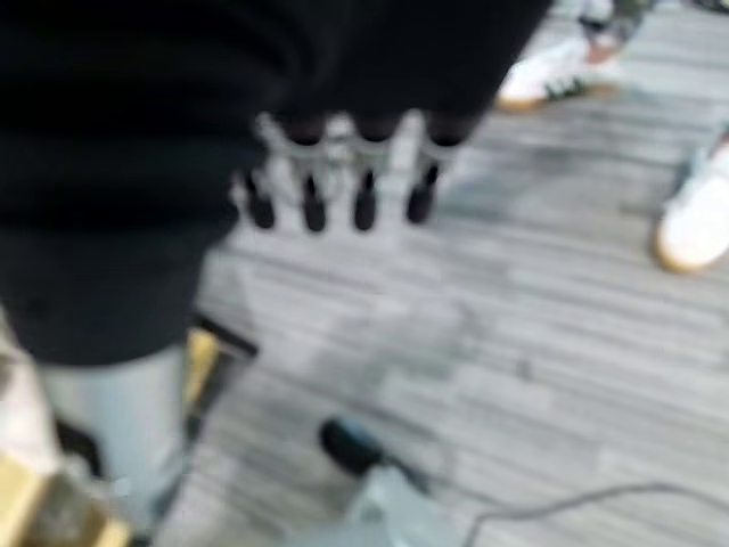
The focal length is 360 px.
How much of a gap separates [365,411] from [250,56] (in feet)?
2.082

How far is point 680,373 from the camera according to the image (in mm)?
557

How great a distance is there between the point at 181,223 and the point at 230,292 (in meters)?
0.751

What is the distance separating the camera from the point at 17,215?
0.274ft

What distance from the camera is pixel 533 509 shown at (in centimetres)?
53.7

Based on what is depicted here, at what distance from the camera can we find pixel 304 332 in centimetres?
72.5

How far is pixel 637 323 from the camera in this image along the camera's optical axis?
598 millimetres

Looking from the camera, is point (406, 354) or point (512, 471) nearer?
point (512, 471)

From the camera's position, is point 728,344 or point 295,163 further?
point 728,344

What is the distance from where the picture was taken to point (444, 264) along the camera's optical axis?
71.2cm

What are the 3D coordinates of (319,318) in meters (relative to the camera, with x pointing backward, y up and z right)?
(-0.729, -0.056, -0.057)

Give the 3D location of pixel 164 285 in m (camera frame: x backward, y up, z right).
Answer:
(-0.092, 0.001, -0.047)

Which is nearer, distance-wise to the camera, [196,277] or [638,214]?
[196,277]

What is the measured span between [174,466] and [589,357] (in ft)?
2.122

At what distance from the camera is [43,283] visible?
0.269 feet

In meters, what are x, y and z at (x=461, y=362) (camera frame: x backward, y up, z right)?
(-0.637, -0.128, 0.202)

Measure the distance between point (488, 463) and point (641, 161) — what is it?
648mm

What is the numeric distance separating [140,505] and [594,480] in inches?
24.40

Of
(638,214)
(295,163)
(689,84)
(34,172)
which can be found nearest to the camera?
(34,172)

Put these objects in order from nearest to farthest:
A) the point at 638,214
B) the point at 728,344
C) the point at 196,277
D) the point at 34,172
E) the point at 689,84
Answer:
the point at 34,172
the point at 196,277
the point at 728,344
the point at 638,214
the point at 689,84

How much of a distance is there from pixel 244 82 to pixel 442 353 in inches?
24.82

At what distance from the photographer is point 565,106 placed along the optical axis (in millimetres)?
794

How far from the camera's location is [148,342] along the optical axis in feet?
0.340
